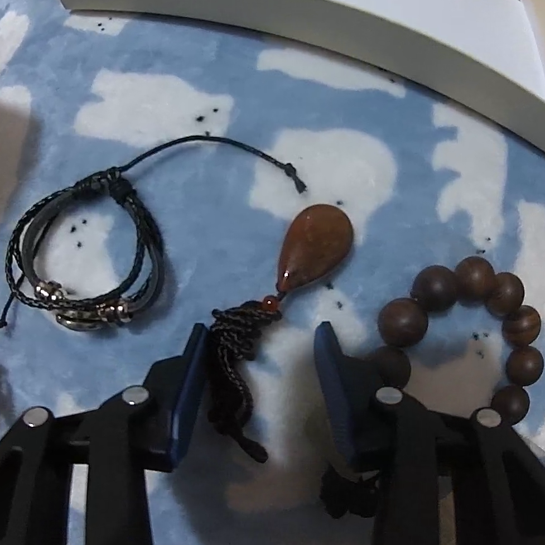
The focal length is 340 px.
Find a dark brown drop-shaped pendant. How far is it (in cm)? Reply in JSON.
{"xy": [316, 246], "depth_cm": 12.4}
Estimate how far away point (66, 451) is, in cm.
6.0
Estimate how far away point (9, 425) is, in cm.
11.0
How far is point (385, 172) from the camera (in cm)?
14.0
